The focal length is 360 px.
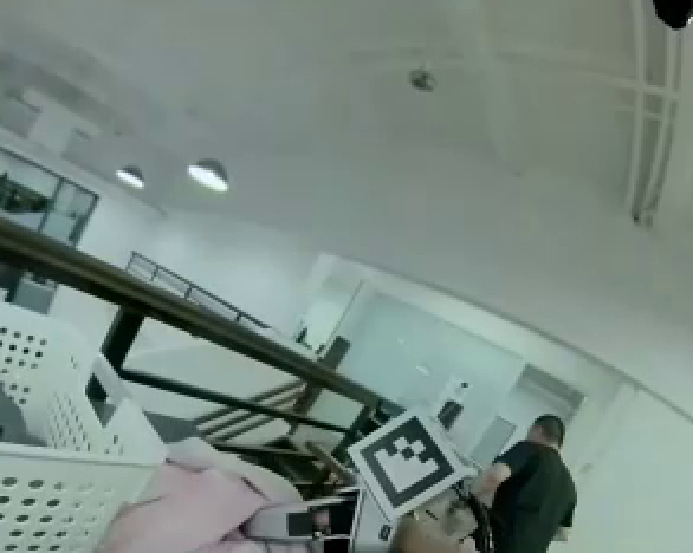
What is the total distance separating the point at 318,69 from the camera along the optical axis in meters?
3.549

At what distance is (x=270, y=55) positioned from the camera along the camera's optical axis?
353.6 cm

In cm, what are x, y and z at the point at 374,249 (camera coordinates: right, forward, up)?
(31.2, 424.1, 29.8)

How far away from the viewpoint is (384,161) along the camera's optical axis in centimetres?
425.7

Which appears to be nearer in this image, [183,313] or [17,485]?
[17,485]

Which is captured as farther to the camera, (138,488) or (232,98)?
(232,98)

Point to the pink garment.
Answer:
(185,506)

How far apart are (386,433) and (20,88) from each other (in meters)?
6.412

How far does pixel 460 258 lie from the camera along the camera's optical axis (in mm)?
3837

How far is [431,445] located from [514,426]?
546.1 centimetres

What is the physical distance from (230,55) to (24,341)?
4.204m

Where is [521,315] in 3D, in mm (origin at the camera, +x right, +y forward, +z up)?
(1642, 3503, -295)

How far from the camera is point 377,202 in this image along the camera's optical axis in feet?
14.000

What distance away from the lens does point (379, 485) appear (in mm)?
242

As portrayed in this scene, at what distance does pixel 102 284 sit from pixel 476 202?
3715 millimetres

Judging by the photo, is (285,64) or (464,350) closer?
(285,64)

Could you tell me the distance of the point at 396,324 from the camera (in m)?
5.449

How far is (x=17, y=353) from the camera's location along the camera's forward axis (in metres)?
0.270
